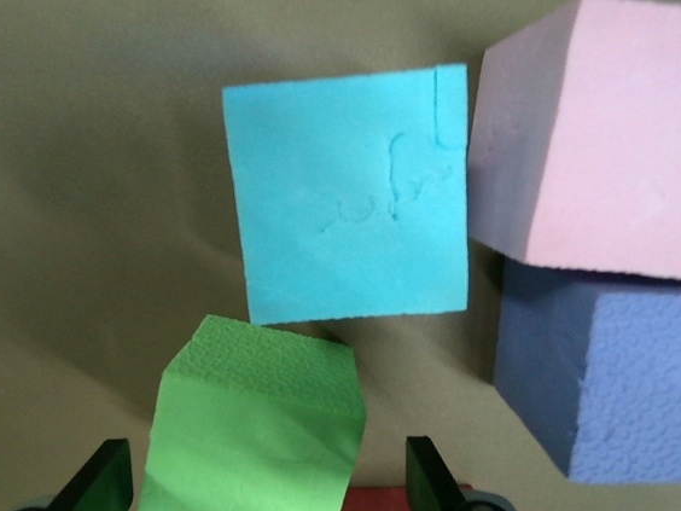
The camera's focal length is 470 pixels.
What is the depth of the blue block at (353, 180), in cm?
11.6
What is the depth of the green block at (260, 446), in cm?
12.9
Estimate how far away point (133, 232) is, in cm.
17.9
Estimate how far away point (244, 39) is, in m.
0.16
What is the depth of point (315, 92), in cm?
11.0
